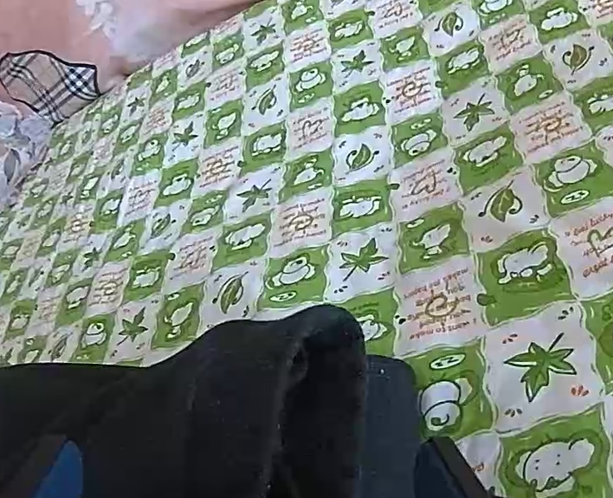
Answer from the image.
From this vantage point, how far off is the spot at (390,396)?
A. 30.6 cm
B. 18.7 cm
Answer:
B.
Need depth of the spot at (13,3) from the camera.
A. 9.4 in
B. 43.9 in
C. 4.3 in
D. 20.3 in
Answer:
D.
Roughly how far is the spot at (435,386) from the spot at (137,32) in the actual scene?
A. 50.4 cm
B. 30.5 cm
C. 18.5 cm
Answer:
A.
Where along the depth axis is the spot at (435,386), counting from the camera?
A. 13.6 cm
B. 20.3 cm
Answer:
B.
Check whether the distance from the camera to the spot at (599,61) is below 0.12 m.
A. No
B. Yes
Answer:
A.
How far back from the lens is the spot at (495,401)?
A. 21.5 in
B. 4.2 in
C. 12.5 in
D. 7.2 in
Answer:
D.
